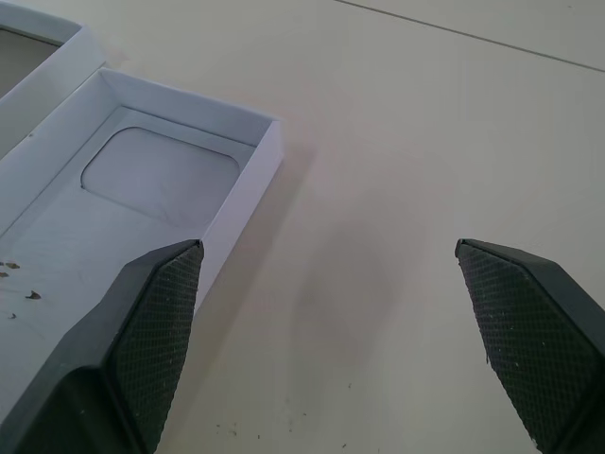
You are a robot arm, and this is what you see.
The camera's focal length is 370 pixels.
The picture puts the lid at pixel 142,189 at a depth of 7.1 inches.
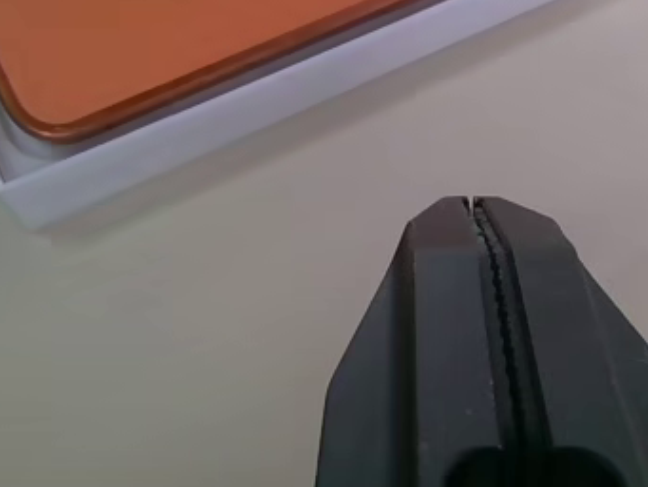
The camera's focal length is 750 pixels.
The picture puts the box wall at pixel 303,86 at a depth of 7.5 inches.
